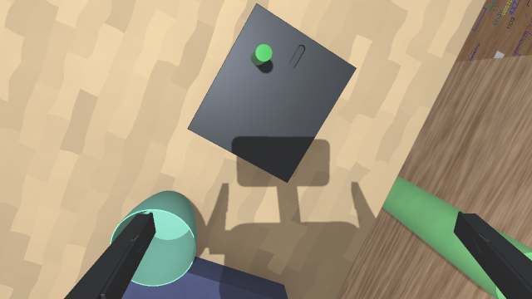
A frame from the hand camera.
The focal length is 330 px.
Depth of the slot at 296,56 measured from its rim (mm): 6 millimeters
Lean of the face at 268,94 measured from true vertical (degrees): 90 deg
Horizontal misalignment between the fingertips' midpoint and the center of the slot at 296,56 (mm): 86 millimeters
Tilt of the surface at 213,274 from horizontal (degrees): 90 deg
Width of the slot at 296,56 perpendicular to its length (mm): 8 millimeters
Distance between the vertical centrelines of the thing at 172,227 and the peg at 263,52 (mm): 212 millimeters
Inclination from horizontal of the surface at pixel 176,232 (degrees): 0 deg
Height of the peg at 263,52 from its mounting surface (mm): 58 millimeters
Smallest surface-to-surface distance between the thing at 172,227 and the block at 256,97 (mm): 76 millimeters
